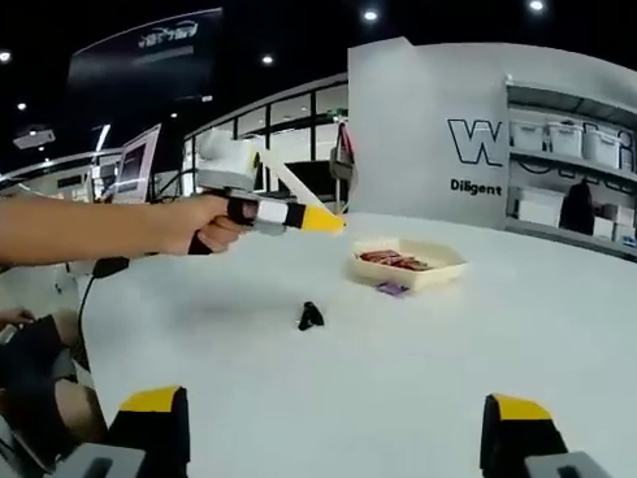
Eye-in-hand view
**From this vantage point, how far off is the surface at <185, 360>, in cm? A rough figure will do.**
22

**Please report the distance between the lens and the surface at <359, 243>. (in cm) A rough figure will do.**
52

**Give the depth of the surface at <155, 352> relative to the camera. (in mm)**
230

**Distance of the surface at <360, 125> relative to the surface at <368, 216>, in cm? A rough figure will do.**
198

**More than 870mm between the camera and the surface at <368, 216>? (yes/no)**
Yes.

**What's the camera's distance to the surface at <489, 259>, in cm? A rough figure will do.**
53

